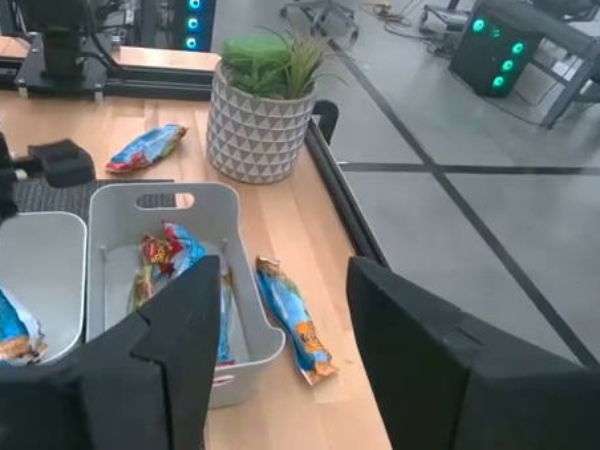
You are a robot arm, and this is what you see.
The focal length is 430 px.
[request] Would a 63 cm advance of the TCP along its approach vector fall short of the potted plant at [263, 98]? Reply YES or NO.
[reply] NO
